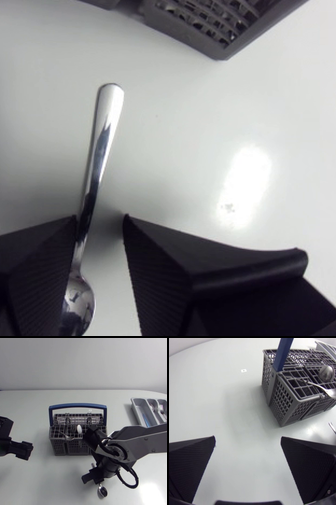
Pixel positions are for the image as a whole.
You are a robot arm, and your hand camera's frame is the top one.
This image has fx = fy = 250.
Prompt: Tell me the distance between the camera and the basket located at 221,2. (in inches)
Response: 2.9 inches

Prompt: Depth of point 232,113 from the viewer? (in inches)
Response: 4.8 inches

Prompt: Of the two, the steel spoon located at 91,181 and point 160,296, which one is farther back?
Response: The steel spoon located at 91,181

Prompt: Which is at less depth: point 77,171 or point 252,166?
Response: Point 77,171

